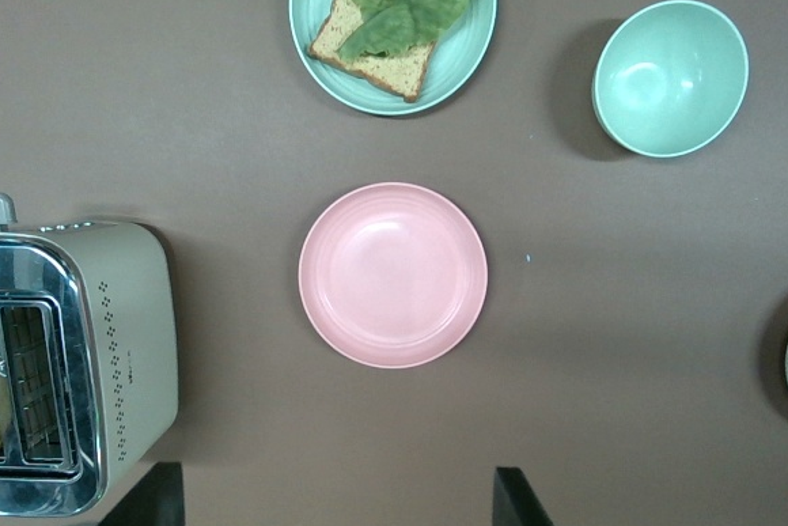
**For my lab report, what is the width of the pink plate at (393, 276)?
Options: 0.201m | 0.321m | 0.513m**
0.201m

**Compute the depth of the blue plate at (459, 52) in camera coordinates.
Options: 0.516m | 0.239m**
0.516m

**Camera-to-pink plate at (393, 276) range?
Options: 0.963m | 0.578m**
0.578m

